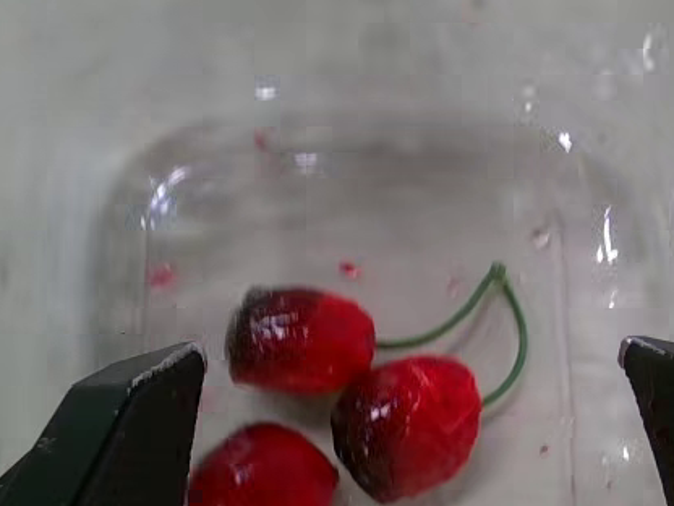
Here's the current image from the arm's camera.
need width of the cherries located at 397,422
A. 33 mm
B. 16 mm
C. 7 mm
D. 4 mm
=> A.
